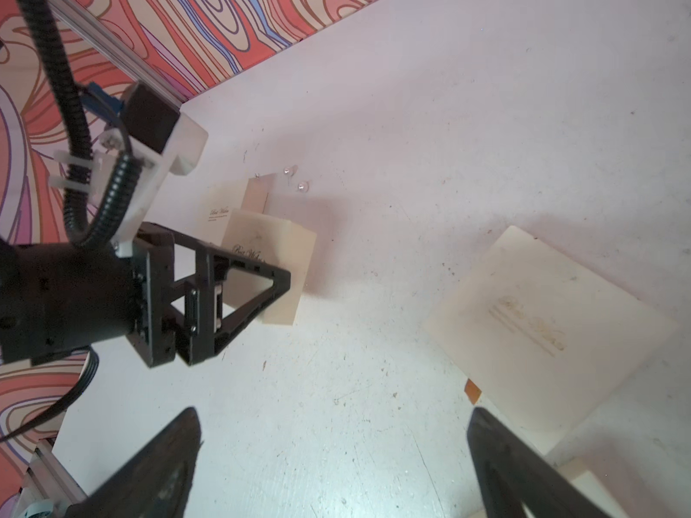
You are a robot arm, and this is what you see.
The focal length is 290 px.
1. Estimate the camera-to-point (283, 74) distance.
50.0 cm.
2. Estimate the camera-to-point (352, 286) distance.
29.2 cm.
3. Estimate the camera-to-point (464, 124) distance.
29.1 cm.
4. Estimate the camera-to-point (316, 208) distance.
35.2 cm.
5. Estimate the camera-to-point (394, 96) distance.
35.0 cm.
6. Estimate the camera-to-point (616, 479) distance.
16.8 cm.
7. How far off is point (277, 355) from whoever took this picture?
30.9 cm.
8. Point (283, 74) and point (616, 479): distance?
59.0 cm.
